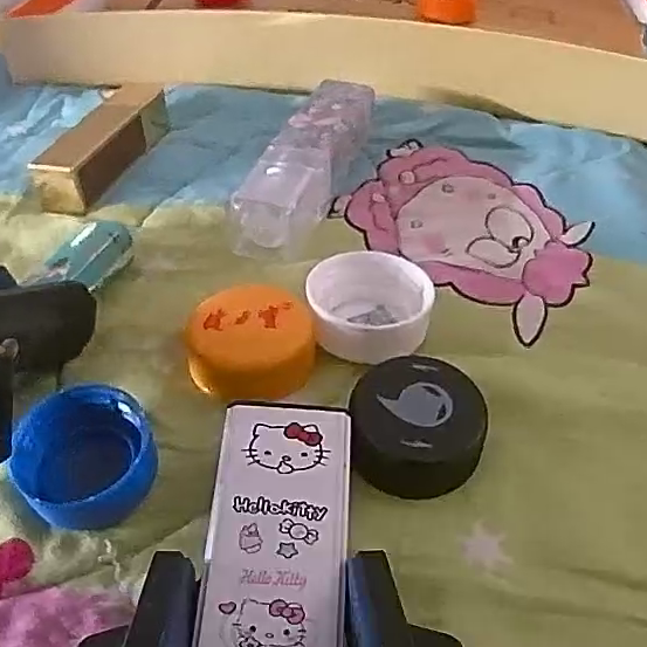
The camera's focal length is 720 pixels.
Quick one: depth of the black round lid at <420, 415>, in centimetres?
It's about 14.4 centimetres away.
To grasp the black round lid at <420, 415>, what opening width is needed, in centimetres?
2.8 centimetres
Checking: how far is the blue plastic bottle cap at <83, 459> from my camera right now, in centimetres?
Its depth is about 14.9 centimetres.
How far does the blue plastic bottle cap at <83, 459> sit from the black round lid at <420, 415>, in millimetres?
It's about 71 millimetres.
